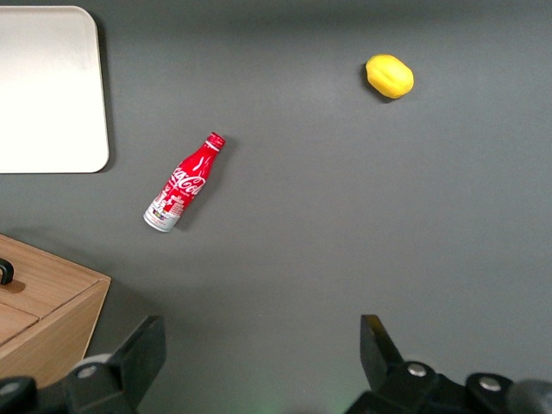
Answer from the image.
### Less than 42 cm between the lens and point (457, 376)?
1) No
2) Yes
1)

